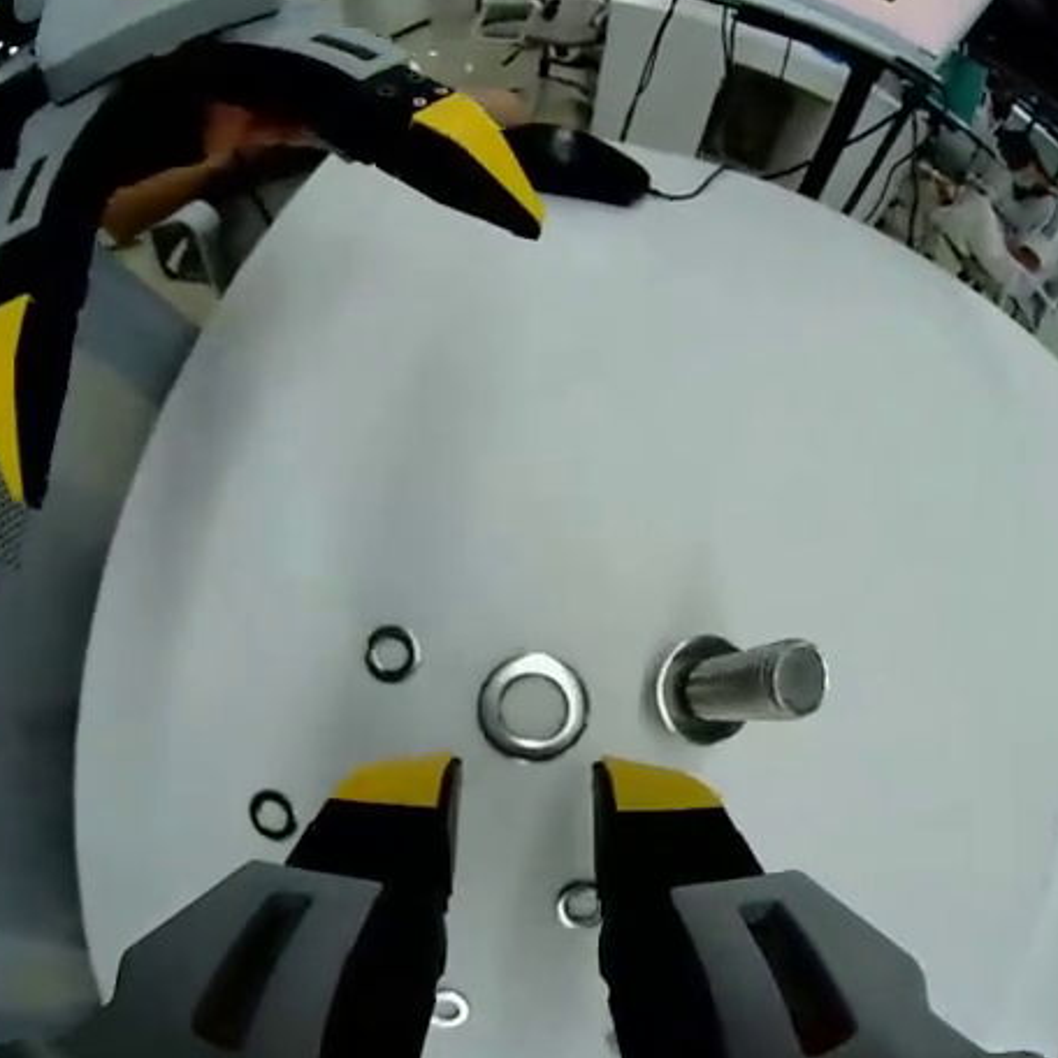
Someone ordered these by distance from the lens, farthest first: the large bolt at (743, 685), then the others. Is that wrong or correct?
Wrong
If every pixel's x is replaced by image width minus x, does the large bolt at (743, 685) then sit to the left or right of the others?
Left
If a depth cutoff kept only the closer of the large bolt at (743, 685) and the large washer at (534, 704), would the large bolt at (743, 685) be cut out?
No
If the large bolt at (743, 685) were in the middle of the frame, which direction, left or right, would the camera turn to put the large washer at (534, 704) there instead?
Left
